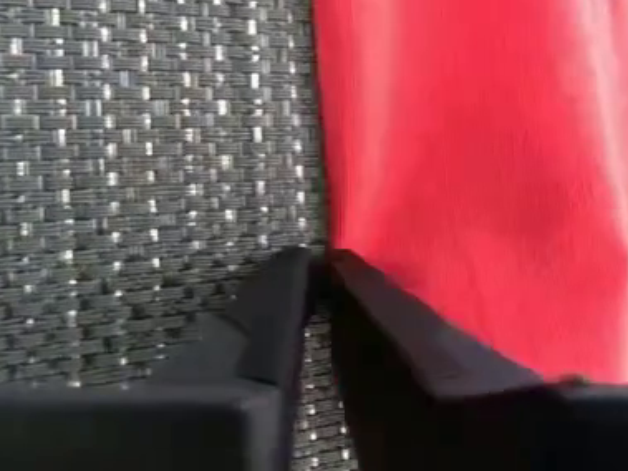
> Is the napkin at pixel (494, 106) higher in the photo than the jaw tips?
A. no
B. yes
B
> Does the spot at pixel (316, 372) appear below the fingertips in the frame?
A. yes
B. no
A
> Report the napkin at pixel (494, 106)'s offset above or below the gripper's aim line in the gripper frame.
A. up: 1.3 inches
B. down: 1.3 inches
A
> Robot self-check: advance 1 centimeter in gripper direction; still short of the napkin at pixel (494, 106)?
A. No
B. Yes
B
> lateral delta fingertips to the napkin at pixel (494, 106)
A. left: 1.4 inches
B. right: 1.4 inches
B
